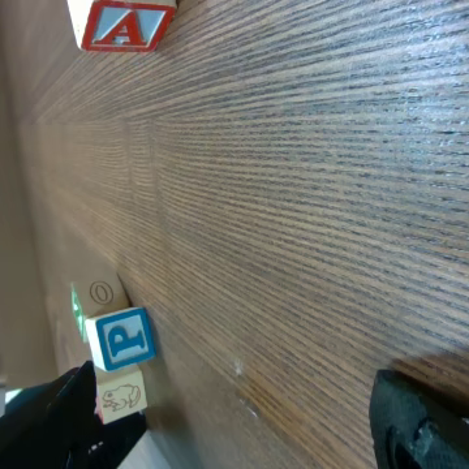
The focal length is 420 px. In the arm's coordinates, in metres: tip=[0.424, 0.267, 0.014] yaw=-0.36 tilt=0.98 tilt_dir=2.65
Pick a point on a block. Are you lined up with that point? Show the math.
Block: at (124, 22)
Going straight down, the gripper lands at: (326, 349)
Offset right in the image ≈ -0.089 m
Offset up in the image ≈ 0.086 m
Image right, in the arm's axes = (cos(yaw), sin(yaw)) = (cos(-0.36), sin(-0.36)) = (0.936, -0.352)
Image up, in the arm's axes = (-sin(yaw), cos(yaw)) = (0.352, 0.936)
Move = offset right × image right + offset up × image up = -0.089 × (0.936, -0.352) + 0.086 × (0.352, 0.936) = (-0.053, 0.112) m
New position = tip + move = (0.424, 0.267) + (-0.053, 0.112) = (0.371, 0.379) m
Distance to move = √((-0.053)² + 0.112²) = 0.124 m
Lined up (within 0.02 m)? 0.124 ≥ 0.02, so no
